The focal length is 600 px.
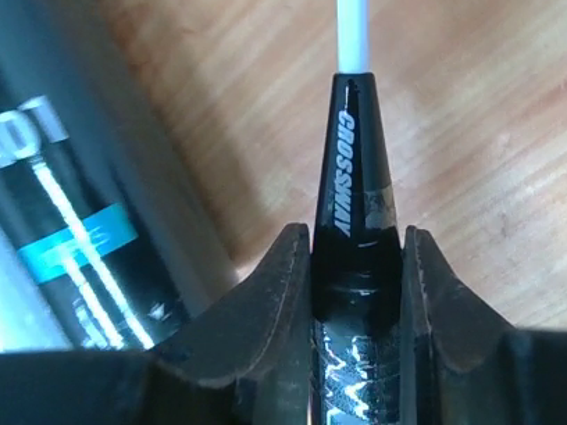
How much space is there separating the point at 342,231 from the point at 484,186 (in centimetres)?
8.7

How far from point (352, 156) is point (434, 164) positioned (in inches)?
3.17

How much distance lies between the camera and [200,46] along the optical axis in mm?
220

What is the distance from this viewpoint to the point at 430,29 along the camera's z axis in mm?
184

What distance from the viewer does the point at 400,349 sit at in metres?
0.083

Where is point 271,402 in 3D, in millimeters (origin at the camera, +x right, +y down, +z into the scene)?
(-1, 20, 66)

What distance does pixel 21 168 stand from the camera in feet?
0.632

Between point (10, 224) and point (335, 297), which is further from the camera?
point (10, 224)

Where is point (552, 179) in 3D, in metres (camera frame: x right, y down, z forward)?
(0.089, -0.011, 0.188)

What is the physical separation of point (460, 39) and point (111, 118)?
0.115m

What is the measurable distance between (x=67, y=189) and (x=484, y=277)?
14.4 cm

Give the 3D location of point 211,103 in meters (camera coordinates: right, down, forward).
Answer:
(-0.026, -0.042, 0.228)

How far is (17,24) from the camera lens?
18.3 cm

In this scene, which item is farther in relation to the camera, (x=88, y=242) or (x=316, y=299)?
(x=88, y=242)

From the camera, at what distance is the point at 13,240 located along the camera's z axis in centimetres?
20.5

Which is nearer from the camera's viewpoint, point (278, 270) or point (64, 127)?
point (278, 270)

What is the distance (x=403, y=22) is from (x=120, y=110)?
0.098 metres

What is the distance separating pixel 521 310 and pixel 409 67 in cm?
9.8

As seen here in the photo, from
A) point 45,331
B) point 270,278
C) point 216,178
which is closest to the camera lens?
point 270,278

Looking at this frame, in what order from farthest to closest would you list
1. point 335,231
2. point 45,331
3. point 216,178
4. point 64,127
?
point 216,178
point 45,331
point 64,127
point 335,231

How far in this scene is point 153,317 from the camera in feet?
0.665

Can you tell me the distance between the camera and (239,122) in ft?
0.744

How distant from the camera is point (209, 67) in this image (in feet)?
0.730
